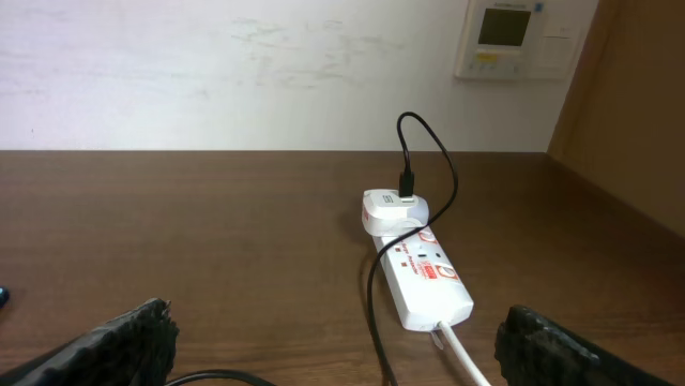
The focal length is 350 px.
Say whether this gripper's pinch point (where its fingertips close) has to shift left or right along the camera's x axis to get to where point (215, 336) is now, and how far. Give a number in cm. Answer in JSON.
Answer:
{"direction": "left", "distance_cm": 10.1}

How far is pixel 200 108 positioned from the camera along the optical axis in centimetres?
56.2

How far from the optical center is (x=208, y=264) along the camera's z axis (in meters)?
0.355

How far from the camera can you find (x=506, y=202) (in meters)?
0.519

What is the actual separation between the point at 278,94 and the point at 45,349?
433 millimetres

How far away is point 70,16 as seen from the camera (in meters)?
0.474

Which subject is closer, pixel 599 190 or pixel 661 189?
pixel 661 189

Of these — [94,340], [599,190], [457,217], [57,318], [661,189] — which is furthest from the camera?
[599,190]

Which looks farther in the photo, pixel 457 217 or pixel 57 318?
pixel 457 217

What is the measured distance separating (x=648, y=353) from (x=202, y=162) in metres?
0.580

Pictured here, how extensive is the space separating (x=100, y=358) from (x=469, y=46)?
624 millimetres

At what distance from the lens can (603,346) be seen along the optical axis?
11.78 inches

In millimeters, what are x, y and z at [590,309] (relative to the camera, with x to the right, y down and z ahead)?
(245, 114, 336)

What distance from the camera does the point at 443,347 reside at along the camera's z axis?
28.8 centimetres

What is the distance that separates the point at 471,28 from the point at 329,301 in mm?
483

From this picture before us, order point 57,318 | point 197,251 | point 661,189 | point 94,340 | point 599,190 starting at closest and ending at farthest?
point 94,340
point 57,318
point 197,251
point 661,189
point 599,190

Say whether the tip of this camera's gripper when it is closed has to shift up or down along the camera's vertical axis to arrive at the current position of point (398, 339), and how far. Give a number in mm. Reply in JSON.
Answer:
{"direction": "down", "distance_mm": 89}

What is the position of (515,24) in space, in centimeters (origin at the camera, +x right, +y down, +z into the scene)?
(28.5, -27.3, 55.9)

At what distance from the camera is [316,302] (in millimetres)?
321

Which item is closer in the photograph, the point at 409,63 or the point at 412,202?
the point at 412,202

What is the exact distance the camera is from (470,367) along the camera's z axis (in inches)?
9.92

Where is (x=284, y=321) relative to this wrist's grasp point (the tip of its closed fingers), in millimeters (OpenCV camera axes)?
(-48, 77, 206)

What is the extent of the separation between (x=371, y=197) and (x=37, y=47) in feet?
1.700

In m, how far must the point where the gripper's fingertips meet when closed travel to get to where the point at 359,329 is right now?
0.221

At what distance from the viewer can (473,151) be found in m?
0.684

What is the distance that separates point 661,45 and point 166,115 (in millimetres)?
756

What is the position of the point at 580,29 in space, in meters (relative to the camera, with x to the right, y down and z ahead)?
(0.413, -0.278, 0.589)
